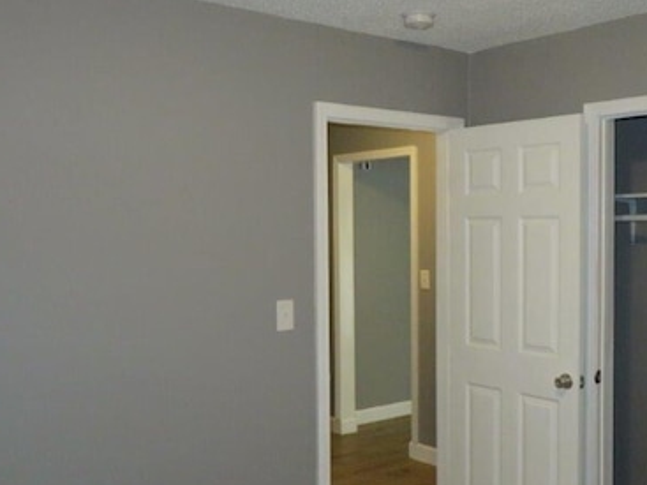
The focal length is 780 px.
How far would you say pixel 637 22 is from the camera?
3091mm

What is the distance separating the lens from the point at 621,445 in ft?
12.8

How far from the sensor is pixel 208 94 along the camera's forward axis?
3.04 metres

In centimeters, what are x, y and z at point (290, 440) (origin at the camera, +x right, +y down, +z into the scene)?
(-14, 83, 326)

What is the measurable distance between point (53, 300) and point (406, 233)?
4.02 metres

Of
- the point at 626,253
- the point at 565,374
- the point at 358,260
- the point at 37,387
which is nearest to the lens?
the point at 37,387

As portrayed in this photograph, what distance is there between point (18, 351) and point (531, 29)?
2.39 m

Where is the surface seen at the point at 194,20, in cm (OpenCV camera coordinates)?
(-48, -83, 301)

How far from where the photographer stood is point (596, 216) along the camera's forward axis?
3224 mm

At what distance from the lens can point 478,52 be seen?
382 cm

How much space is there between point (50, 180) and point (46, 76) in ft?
1.13

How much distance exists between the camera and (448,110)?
12.4ft

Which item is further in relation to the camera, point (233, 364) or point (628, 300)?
point (628, 300)

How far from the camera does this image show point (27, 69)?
8.77ft

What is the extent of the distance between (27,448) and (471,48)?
8.47 feet

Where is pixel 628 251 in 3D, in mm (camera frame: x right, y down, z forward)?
(1566, 44, 3863)

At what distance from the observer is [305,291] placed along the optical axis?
330cm

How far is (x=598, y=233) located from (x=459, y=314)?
79 cm

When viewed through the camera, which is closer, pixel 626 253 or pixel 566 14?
pixel 566 14

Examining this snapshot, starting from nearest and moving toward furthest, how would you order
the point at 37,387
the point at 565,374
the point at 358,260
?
the point at 37,387
the point at 565,374
the point at 358,260

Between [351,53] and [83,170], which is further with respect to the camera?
[351,53]

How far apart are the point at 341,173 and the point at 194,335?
2976mm

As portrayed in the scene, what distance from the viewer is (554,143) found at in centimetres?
323
